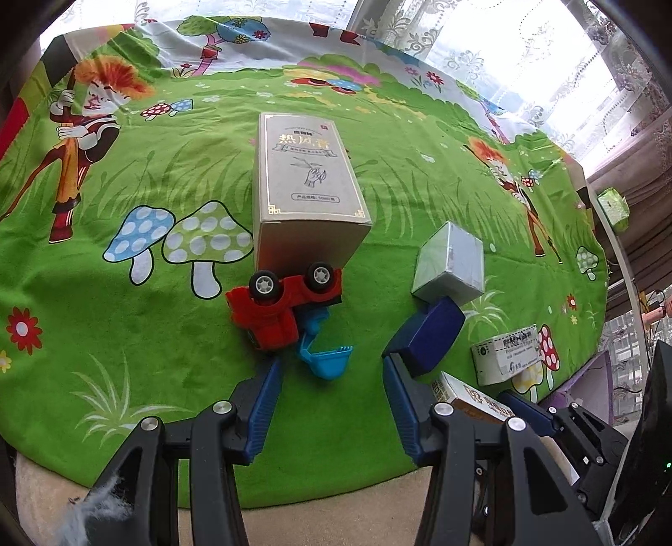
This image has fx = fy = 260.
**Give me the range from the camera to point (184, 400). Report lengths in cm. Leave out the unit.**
10.8

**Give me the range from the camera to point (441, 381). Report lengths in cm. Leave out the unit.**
14.2

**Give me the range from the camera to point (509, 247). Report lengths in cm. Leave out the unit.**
24.3

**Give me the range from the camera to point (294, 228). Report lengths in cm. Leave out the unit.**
10.9

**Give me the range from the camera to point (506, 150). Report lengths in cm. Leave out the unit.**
39.3

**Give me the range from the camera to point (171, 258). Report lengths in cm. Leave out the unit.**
13.1

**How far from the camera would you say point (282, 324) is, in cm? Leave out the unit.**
11.2

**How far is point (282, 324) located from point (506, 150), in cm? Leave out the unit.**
57.1

